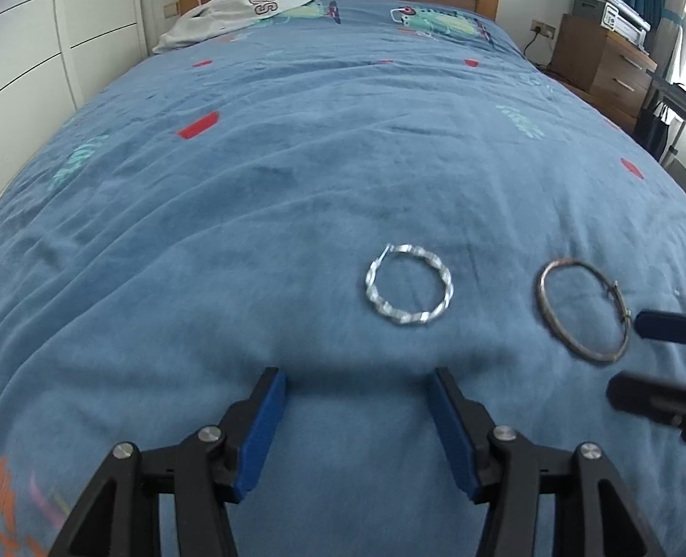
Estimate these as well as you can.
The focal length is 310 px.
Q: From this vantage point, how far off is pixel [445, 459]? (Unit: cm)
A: 9.7cm.
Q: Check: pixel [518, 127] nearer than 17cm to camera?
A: No.
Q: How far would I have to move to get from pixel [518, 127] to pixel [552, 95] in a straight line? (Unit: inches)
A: 13.8in.
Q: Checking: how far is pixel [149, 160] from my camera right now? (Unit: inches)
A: 8.2in.
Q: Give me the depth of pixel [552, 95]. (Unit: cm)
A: 44.2cm.
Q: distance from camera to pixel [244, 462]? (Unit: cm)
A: 6.7cm.
